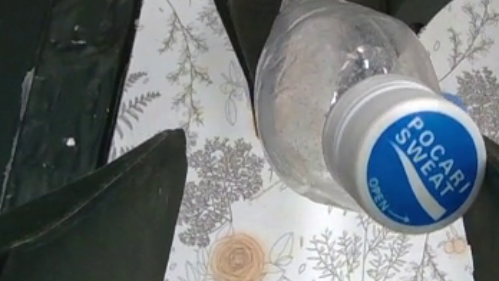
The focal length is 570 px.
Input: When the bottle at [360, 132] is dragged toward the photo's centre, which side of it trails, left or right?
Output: Right
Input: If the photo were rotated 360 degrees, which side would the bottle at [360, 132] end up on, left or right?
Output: Right
